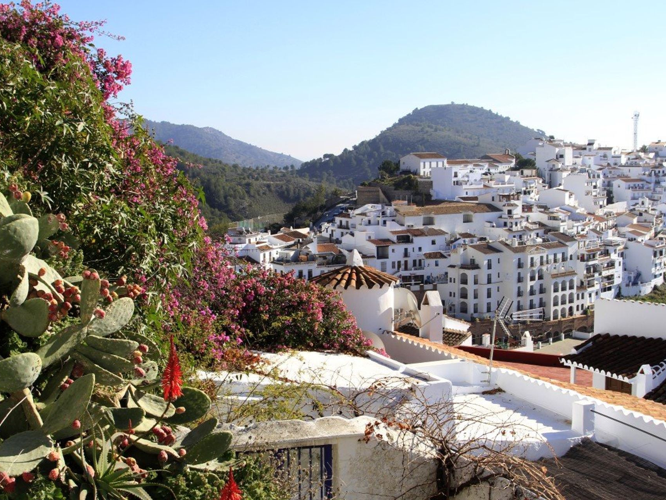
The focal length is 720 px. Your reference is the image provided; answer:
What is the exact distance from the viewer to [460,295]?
57061mm

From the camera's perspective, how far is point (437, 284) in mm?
58307

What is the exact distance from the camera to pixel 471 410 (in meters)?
7.77

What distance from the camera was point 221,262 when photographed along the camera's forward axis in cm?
867

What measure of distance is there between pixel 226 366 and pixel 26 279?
3.20 m

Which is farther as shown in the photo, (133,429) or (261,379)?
(261,379)

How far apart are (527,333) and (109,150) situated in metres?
12.9

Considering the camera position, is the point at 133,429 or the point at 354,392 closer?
the point at 133,429

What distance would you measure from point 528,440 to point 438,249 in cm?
5529

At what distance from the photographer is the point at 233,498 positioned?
127 inches

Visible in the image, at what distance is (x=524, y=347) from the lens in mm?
17986

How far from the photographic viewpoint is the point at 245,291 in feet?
29.5

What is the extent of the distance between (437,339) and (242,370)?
6777 mm

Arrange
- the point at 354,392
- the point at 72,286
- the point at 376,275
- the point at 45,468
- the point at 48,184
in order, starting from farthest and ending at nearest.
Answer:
the point at 376,275
the point at 354,392
the point at 48,184
the point at 72,286
the point at 45,468

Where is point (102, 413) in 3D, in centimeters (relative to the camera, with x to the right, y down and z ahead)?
(-118, 84, 369)

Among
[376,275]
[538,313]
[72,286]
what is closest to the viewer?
[72,286]

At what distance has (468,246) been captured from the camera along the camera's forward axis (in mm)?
57424

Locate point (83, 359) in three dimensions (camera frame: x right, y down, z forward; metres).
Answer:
(-1.33, 0.59, 3.85)

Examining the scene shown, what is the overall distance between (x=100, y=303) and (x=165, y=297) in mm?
1895

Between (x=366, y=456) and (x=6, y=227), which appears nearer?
(x=6, y=227)

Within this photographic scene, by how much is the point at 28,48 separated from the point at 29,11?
1.90 feet

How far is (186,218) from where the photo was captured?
660cm

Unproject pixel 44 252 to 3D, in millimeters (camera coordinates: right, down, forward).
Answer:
(-1819, 14, 4546)
